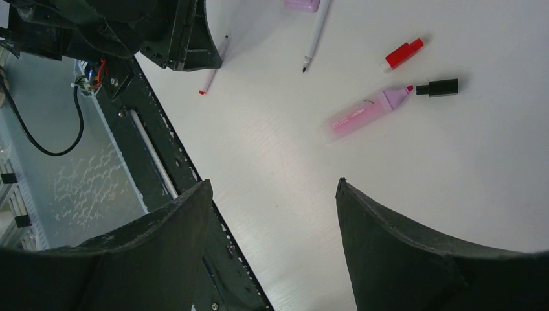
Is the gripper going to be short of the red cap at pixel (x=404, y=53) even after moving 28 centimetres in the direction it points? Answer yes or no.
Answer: No.
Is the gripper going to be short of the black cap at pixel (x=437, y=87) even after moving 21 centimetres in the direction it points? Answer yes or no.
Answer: No.
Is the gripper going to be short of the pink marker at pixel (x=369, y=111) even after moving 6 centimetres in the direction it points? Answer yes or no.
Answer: Yes.
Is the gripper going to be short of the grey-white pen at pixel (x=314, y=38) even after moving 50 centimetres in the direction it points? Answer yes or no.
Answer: No.
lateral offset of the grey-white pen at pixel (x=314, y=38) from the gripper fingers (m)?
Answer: right: 0.04
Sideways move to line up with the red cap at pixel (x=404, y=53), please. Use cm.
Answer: right: 12
